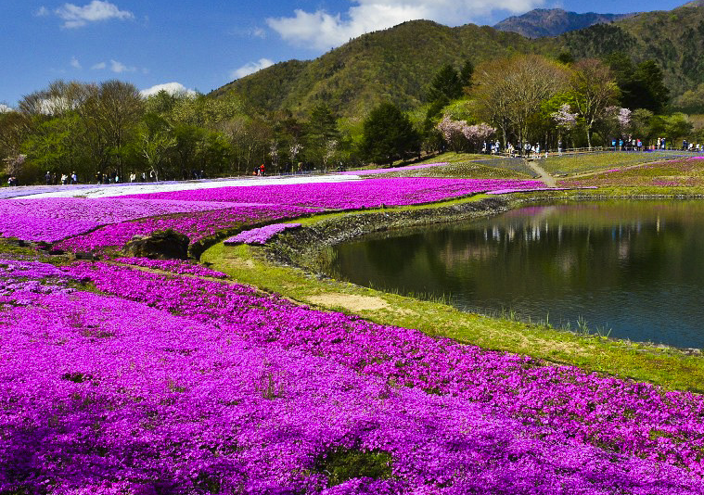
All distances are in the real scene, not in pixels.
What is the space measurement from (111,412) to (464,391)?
5.85 m

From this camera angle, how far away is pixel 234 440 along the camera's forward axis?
23.3ft

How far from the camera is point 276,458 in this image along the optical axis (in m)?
6.66

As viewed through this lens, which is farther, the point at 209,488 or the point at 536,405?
the point at 536,405

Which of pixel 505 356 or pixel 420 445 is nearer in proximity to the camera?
pixel 420 445

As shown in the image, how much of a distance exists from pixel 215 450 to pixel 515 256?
67.4 feet

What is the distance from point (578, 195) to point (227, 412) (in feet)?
168

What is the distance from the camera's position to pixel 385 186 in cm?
5109

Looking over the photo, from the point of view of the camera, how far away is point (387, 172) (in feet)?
230

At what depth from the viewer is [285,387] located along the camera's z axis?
9108 millimetres

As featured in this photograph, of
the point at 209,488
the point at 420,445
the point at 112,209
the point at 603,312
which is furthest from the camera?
the point at 112,209

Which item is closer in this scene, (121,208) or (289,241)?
(289,241)

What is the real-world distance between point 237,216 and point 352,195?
14.8 meters

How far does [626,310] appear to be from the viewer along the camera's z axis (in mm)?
15591

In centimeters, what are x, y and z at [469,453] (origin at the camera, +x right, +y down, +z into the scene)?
(159, 276, 690)

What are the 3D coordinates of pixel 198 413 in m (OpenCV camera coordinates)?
(-2.23, 2.44, 7.81)

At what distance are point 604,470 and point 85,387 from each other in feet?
25.0

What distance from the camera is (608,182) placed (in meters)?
56.5

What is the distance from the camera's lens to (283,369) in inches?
396

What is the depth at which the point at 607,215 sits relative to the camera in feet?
128

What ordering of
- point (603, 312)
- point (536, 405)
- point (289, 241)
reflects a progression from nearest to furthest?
point (536, 405)
point (603, 312)
point (289, 241)

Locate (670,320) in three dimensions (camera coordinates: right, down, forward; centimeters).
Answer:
(921, 211, 1448)

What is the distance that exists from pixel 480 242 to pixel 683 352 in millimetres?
18403
